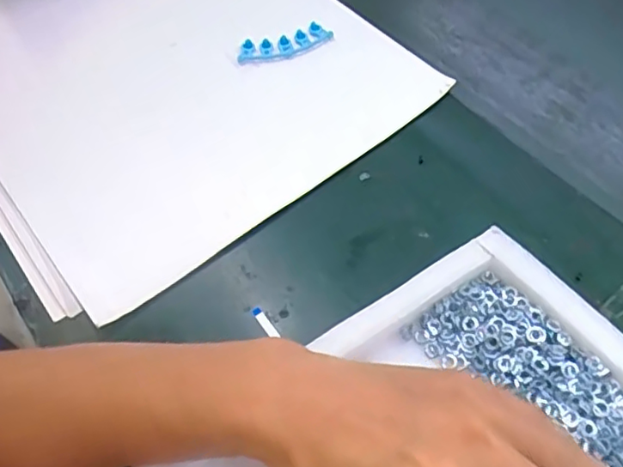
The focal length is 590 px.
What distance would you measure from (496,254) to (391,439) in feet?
0.632

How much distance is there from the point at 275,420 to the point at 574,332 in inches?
8.27

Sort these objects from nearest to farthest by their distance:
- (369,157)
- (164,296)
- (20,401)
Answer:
(20,401) < (164,296) < (369,157)

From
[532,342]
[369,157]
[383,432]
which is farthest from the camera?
[369,157]

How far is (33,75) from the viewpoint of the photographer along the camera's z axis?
32.61 inches

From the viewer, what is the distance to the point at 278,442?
281 mm

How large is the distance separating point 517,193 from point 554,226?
39 mm

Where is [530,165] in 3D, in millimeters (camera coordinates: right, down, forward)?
(184, -57, 489)

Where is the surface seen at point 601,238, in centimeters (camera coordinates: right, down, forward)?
(22.2, 0.4, 44.8)

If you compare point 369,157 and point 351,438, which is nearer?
point 351,438

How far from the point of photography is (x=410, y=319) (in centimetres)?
39.6

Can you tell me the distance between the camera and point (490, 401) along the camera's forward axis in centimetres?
28.1

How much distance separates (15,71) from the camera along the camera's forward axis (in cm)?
87.1

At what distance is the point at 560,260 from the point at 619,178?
0.113 metres

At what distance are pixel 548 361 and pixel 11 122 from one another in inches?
35.20

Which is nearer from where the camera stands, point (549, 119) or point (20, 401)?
point (20, 401)

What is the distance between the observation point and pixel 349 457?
261 millimetres

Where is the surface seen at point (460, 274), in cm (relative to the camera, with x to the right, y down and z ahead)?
(10.3, 2.8, 40.3)

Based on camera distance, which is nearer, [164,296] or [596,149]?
[164,296]

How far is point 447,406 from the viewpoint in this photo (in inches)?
10.38

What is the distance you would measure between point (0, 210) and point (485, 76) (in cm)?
47.4

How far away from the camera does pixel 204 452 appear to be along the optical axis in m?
0.321

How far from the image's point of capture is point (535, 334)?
0.379 metres
